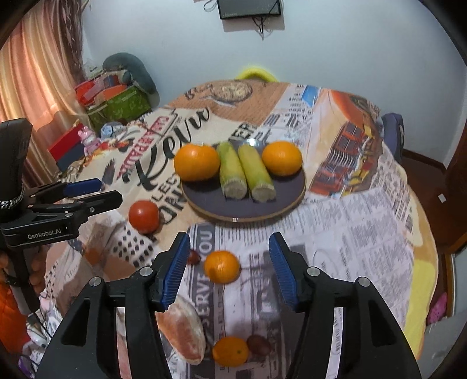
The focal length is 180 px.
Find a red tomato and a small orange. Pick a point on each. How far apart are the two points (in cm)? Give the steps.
Red tomato: at (144, 216), depth ≈ 22.2 cm
Small orange: at (222, 267), depth ≈ 17.4 cm
Difference in the image plane ≈ 11.5 cm
Depth difference = 22.2 - 17.4 = 4.8 cm
Distance = √(difference in the image plane² + depth difference²) = √(11.5² + 4.8²) = 12.5 cm
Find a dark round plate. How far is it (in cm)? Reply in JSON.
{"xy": [204, 201], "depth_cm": 25.3}
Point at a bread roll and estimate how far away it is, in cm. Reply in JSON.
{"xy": [184, 329], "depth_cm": 13.3}
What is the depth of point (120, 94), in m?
1.12
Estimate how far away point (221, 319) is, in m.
0.15
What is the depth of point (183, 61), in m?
1.11
